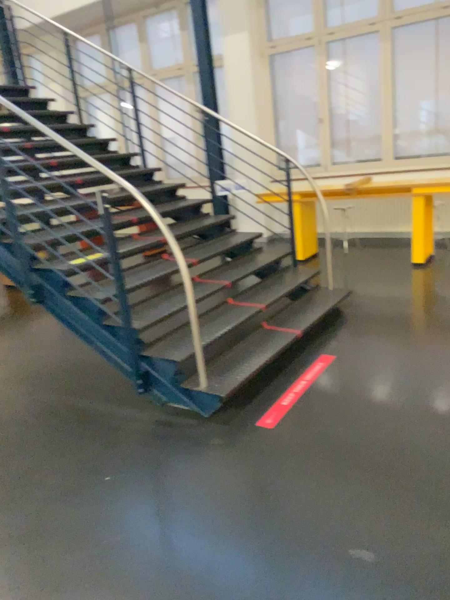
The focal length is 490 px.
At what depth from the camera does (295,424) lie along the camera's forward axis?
2723 millimetres

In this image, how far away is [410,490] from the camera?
7.03 feet

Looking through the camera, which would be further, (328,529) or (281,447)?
(281,447)

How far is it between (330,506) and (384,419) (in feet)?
2.44

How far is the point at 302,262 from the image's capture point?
4809 mm

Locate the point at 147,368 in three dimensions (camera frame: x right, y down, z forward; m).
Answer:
(-0.47, 0.46, 3.07)

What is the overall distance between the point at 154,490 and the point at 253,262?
255 cm

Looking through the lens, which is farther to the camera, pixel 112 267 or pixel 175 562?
pixel 112 267

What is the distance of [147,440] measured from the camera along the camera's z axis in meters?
2.74

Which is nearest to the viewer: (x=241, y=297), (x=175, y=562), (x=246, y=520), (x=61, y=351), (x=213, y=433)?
(x=175, y=562)

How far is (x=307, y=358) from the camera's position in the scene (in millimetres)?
3512

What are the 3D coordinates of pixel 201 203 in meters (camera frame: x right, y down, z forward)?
(-0.22, -0.88, 4.84)

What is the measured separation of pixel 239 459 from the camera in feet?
8.12

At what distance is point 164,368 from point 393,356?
1.58 meters

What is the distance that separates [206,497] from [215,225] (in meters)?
2.90

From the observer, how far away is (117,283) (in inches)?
116

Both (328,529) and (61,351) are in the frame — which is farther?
(61,351)

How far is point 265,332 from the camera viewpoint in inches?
142

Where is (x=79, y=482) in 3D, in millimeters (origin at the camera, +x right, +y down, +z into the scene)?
(-717, 942, 2449)

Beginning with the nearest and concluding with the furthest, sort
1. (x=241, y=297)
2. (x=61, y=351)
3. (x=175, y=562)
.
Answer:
(x=175, y=562), (x=241, y=297), (x=61, y=351)

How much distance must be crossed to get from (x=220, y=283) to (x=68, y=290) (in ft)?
3.96

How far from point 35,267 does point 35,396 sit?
0.91 m

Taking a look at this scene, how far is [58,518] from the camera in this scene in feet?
7.30
